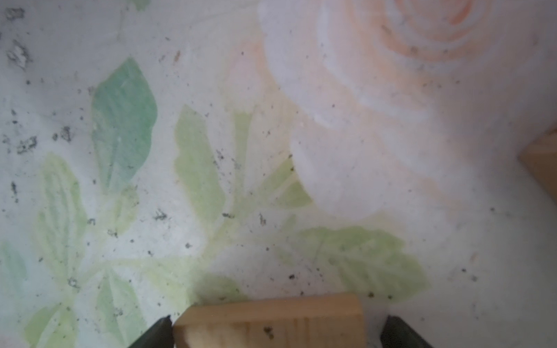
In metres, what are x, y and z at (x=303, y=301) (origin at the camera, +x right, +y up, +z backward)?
(0.010, -0.049, -0.091)

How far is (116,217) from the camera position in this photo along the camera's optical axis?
0.105 metres

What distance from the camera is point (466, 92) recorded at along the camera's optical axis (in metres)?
0.086

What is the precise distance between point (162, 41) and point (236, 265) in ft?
0.302

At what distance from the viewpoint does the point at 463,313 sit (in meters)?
0.087

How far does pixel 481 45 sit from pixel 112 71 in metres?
0.142

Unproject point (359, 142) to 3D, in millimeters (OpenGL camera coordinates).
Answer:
(32, 11, -91)

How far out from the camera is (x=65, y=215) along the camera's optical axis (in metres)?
0.108

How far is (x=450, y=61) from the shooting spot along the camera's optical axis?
87mm

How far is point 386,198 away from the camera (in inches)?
3.55

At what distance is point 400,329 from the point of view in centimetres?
7.8

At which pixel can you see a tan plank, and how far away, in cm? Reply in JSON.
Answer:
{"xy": [272, 341], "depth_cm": 8.2}

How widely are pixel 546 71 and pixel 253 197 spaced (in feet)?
0.366

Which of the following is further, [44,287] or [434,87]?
[44,287]

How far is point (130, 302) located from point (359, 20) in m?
0.149

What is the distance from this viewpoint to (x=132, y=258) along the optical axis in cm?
10.5

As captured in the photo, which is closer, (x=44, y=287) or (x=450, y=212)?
(x=450, y=212)
